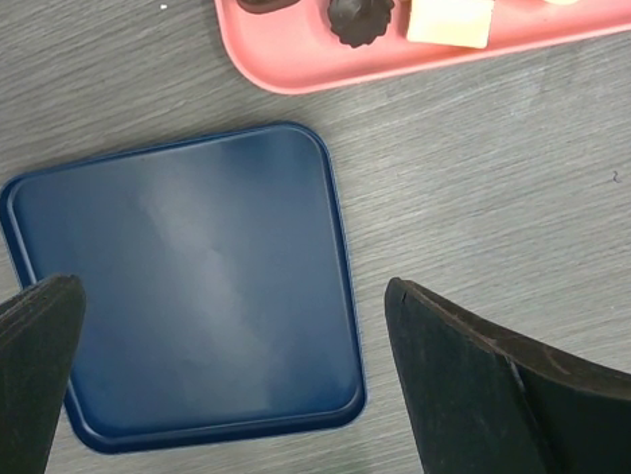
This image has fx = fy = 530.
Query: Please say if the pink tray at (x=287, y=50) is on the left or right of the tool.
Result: Right
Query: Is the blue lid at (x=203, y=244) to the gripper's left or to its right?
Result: Left
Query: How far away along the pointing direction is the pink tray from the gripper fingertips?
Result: 15.1 cm
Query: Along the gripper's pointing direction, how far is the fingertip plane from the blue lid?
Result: 10.0 cm
